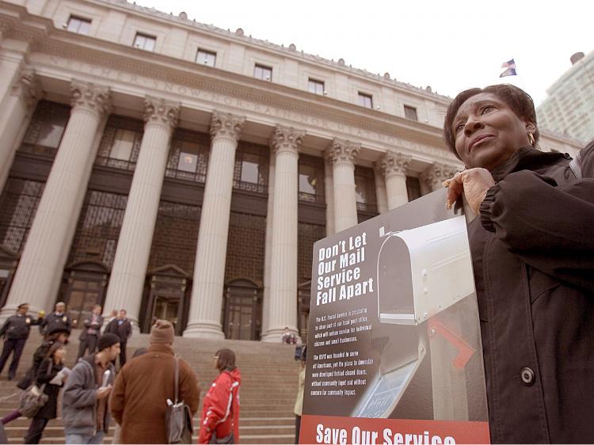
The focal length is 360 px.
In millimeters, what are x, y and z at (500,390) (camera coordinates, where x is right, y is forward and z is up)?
(748, 1329, -620)

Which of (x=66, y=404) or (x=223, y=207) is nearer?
(x=66, y=404)

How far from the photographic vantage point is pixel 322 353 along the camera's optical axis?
194 centimetres

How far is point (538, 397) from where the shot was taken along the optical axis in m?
1.22

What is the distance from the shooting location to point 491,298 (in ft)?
4.84

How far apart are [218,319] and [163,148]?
366 inches

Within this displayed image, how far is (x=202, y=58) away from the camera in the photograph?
74.9 feet

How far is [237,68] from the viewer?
75.2 feet

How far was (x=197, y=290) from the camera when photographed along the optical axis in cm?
1670

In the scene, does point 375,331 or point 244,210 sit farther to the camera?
point 244,210

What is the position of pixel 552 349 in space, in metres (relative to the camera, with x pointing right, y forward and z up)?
(0.87, 1.22, -0.43)

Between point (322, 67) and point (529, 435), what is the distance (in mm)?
27041

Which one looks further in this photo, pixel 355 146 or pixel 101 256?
pixel 355 146

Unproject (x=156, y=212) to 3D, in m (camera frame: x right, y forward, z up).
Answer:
(-7.08, 18.19, 0.50)

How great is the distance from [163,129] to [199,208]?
4.66 meters

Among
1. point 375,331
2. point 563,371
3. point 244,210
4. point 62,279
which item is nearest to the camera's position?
point 563,371

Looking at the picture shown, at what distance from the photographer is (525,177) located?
1348mm

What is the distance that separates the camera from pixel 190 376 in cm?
470

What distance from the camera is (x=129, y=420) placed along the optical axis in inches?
170

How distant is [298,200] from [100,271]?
37.4 feet

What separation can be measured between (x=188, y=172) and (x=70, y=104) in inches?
275

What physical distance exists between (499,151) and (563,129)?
6334cm

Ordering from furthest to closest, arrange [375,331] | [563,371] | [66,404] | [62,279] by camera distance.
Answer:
[62,279] > [66,404] > [375,331] > [563,371]
